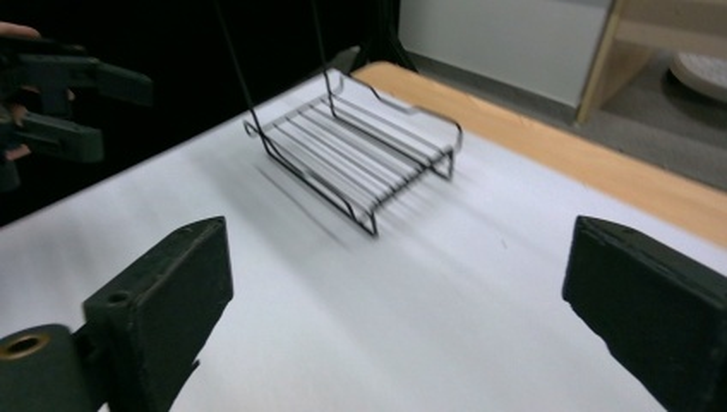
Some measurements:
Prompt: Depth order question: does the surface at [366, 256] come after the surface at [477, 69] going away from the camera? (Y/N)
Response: N.

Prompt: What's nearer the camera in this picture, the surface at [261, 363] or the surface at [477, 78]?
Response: The surface at [261, 363].

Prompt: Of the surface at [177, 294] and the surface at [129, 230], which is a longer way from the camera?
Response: The surface at [129, 230].

